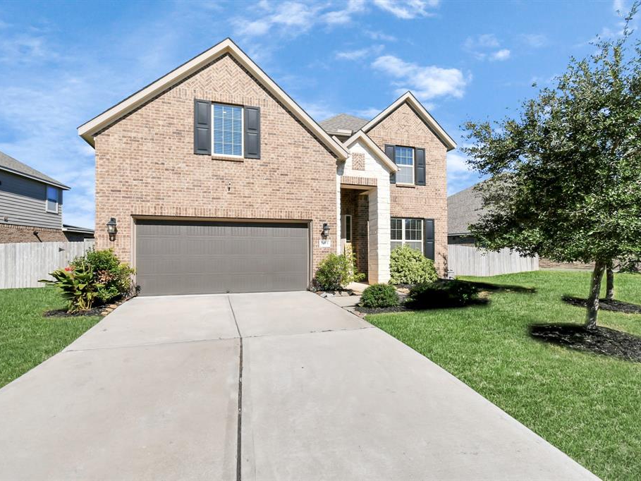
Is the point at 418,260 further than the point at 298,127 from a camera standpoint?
Yes

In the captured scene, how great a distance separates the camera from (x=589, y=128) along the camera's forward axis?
18.0 feet

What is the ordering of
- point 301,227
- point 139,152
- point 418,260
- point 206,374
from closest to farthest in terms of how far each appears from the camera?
point 206,374, point 139,152, point 301,227, point 418,260

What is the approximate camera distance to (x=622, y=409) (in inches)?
137

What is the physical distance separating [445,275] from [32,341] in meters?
14.1

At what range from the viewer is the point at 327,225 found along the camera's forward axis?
10.7 meters

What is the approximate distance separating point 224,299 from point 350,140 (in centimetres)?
689

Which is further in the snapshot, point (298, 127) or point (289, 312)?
point (298, 127)

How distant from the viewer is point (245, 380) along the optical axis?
3846 mm

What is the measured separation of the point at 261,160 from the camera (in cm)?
1025

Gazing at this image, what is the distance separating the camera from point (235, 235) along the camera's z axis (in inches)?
403

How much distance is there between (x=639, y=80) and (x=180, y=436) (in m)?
8.42

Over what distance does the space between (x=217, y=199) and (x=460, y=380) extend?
811 centimetres

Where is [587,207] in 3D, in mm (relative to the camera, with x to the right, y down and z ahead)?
(4149, -514, 5192)

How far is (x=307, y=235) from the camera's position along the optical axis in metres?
10.9

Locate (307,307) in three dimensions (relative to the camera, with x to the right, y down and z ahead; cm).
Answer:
(-32, 167, 818)

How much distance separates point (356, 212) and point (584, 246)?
29.6 ft

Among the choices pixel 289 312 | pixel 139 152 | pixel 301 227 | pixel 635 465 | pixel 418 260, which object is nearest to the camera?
pixel 635 465

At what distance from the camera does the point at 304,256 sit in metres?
10.9

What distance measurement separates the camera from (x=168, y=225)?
9.69 metres

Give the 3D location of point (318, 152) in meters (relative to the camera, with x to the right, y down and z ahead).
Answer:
(-0.08, -2.93, 10.89)

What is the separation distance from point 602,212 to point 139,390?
6.76 metres
